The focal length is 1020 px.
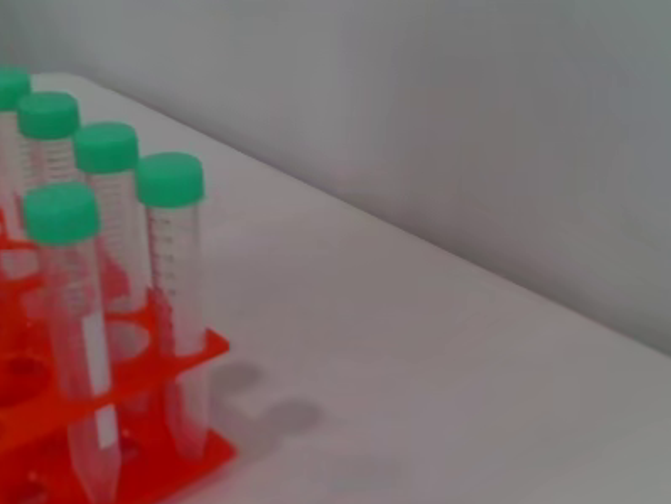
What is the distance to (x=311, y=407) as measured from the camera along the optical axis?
1.392 feet

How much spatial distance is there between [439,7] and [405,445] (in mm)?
226

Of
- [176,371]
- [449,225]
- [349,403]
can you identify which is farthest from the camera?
[449,225]

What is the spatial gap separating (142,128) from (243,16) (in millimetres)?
121

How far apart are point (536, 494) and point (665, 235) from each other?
14.7 cm

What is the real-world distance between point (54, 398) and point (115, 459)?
0.033 metres

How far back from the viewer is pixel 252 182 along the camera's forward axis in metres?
0.621

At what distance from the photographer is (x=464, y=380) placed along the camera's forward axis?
44.4 centimetres

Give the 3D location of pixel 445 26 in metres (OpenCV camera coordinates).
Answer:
(0.055, -0.112, 0.511)

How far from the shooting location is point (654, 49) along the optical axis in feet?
1.419

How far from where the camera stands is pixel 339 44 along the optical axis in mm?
571

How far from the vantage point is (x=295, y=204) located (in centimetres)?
59.6

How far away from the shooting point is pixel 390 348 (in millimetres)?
465

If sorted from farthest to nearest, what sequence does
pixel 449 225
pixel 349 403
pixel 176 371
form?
1. pixel 449 225
2. pixel 349 403
3. pixel 176 371

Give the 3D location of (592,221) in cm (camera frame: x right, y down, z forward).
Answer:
(12.3, -1.4, 48.7)

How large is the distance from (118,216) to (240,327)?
0.495 feet

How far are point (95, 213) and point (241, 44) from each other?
365 millimetres

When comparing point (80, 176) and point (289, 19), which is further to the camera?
point (289, 19)

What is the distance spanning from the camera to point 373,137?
22.75 inches

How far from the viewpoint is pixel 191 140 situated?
0.680 meters

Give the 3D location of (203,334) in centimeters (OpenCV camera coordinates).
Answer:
(-4.4, 2.7, 33.5)

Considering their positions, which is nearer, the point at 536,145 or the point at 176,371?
the point at 176,371

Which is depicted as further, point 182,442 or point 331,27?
point 331,27
